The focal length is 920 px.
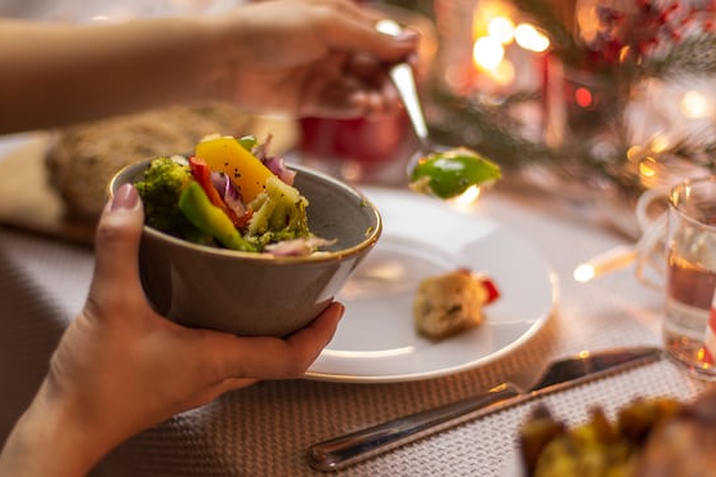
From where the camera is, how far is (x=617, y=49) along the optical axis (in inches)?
40.1

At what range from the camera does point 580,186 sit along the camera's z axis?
1091 mm

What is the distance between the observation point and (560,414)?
0.72 metres

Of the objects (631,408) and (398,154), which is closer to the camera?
(631,408)

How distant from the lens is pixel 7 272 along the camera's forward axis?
37.9 inches

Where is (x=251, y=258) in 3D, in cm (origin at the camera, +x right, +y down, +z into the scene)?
(-7, 1, 58)

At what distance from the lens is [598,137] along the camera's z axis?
3.75 ft

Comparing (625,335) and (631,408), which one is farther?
(625,335)

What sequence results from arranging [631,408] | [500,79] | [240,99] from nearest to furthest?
[631,408] → [240,99] → [500,79]

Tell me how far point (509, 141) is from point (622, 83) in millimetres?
146

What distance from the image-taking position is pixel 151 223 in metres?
0.62

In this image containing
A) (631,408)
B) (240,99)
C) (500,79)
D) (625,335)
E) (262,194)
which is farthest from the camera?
(500,79)

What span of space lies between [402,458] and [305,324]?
12 centimetres

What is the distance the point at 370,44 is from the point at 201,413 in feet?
1.53

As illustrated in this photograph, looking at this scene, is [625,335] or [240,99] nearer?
[625,335]

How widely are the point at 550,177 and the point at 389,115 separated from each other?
213 mm

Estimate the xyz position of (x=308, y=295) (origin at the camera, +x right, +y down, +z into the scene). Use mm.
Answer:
(-34, 40, 631)

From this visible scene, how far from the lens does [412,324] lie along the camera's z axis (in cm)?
81

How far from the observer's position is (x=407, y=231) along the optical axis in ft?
3.13

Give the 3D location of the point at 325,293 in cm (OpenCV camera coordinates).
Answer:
(-2, 4, 64)

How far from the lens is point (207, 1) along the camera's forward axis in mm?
1588

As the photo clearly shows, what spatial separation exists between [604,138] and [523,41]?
19 cm

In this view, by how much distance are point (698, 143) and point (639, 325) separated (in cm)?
22
